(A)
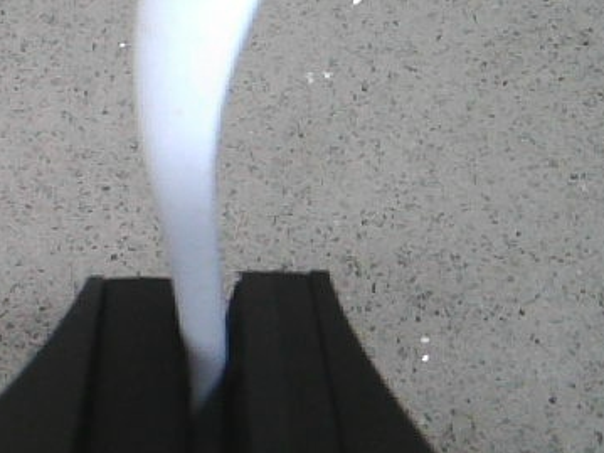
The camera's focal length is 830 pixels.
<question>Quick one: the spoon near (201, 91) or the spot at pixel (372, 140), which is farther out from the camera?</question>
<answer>the spot at pixel (372, 140)</answer>
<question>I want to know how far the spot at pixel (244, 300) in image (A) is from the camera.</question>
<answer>About 0.105m.</answer>
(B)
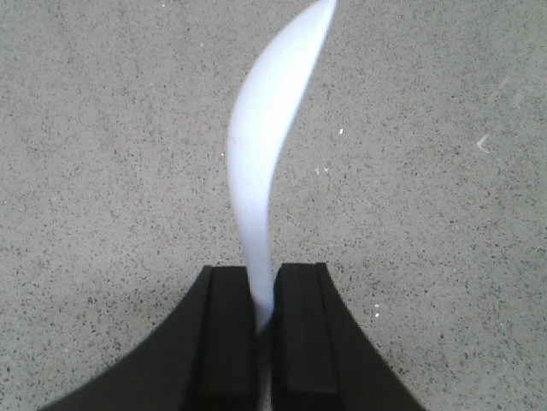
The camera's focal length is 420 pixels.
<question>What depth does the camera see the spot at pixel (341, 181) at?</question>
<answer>Roughly 0.375m from the viewpoint.</answer>
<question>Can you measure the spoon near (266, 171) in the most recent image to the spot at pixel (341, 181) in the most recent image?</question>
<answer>Roughly 0.287m.</answer>
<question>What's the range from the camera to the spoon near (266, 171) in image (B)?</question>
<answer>0.096m.</answer>
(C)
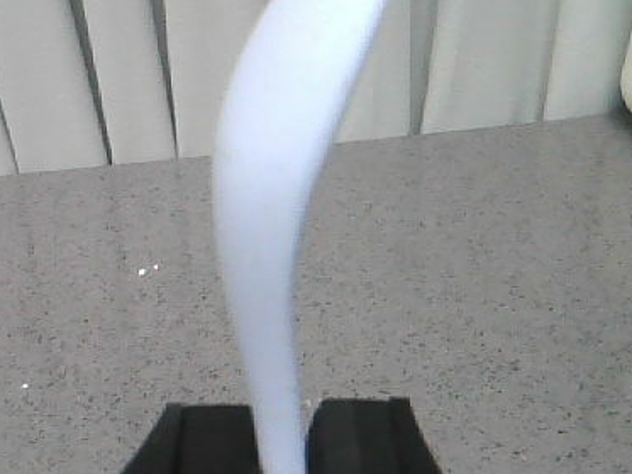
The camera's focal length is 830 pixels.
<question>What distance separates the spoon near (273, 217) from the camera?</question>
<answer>Its depth is about 0.095m.</answer>
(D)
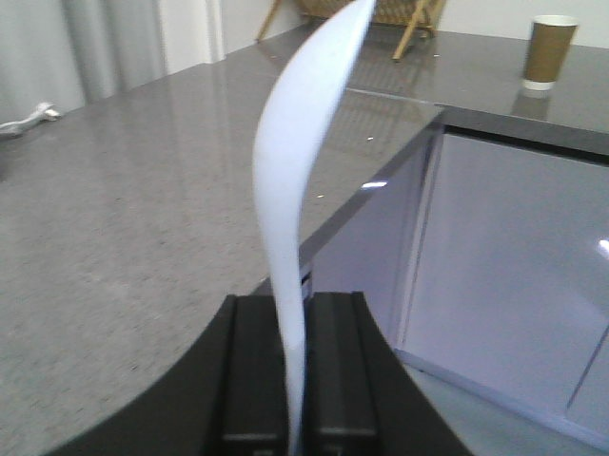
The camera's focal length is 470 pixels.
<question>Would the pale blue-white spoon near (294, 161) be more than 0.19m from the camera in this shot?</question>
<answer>No</answer>
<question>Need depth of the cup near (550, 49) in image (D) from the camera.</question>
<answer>0.921m from the camera.</answer>
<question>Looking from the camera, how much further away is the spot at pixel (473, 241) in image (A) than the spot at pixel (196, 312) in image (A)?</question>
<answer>The gap is 0.260m.</answer>
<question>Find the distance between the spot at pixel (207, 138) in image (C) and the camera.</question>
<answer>I'd say 0.760m.</answer>
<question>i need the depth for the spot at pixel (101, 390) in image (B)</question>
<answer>The spot at pixel (101, 390) in image (B) sits about 0.065m away.</answer>
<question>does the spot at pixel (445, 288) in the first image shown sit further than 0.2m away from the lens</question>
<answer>Yes</answer>
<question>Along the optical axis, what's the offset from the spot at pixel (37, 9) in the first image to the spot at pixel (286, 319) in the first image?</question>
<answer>I'd say -0.268m.</answer>
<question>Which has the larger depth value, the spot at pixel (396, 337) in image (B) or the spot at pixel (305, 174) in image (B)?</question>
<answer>The spot at pixel (305, 174) in image (B) is the more distant one.</answer>
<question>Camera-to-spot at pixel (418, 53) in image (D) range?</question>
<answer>The spot at pixel (418, 53) in image (D) sits about 1.216m away.</answer>
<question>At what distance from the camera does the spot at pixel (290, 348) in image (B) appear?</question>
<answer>Its depth is about 0.083m.</answer>
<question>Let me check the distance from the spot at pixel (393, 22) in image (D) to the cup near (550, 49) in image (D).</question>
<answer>Looks like 0.523m.</answer>
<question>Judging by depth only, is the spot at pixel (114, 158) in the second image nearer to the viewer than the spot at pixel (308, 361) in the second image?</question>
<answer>No</answer>
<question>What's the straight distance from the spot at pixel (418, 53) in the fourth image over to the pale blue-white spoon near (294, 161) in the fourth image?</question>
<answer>About 1.231m apart.</answer>
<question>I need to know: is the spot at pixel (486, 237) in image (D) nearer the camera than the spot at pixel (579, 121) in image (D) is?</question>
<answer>No</answer>
